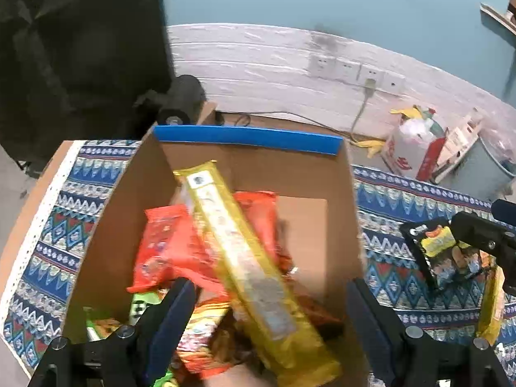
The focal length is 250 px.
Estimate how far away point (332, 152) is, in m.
0.264
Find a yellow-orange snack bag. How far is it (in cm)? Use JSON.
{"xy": [290, 346], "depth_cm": 14.2}
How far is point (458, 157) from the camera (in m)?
0.746
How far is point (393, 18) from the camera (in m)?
0.526
